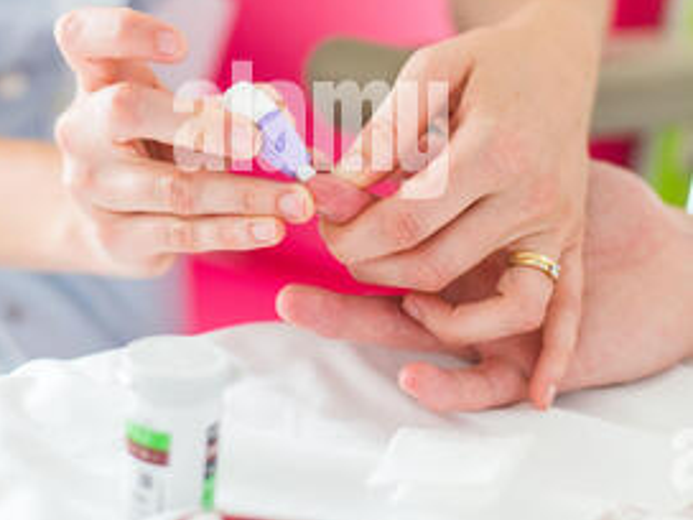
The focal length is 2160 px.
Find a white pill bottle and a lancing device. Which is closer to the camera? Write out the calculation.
White pill bottle: pixel (171, 424), depth ~ 58.3 cm
Lancing device: pixel (271, 131), depth ~ 67.4 cm
Comparison: 58.3 < 67.4
Closer to the camera: white pill bottle
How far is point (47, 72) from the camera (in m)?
0.98
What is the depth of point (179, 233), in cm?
71.7
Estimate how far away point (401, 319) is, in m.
0.73
